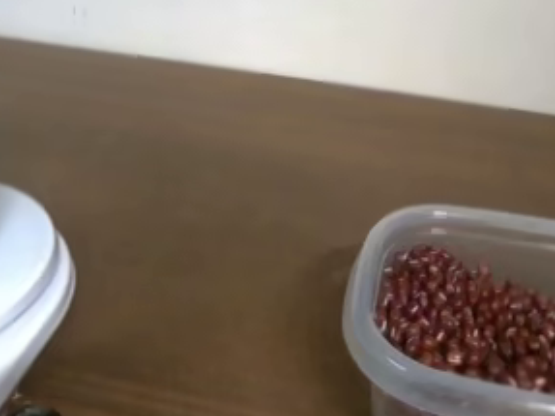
* **lens-to-spot at (416, 16) distance:** 56 cm.
* **the spot at (434, 186) depth:** 45 cm.
* **depth at the spot at (339, 180):** 46 cm.
* **the spot at (505, 149) distance to camera:** 51 cm.
* **true distance the spot at (302, 134) to the spot at (416, 16):** 16 cm.
* **the spot at (8, 219) distance from viewpoint:** 33 cm.
